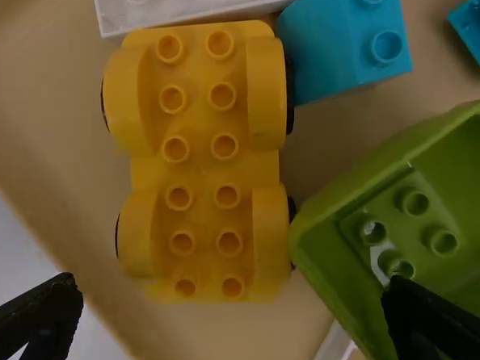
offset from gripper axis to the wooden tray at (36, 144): Left: 0.082 m, then up: 0.027 m.
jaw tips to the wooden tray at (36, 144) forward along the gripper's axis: 0.056 m.
